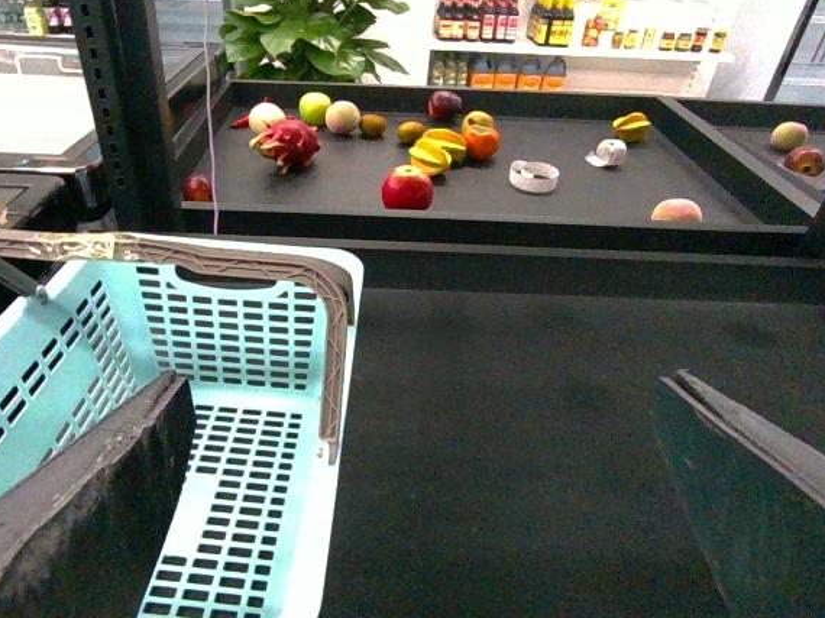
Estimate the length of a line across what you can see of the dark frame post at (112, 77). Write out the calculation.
Real size ~ 9.9 cm
Edge pixels: (86, 81), (162, 70)
Size in the image = sqrt((162 - 86)**2 + (81 - 70)**2) = 77 px
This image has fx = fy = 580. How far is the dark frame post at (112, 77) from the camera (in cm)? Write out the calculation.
Distance from the camera = focal length * real size / size in the image = 580 * 9.9 / 77 = 74.6 cm
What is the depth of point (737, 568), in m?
0.082
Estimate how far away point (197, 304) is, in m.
0.616
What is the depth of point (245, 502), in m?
0.561
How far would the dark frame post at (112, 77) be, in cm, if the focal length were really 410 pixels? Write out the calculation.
Distance from the camera = focal length * real size / size in the image = 410 * 9.9 / 77 = 52.7 cm
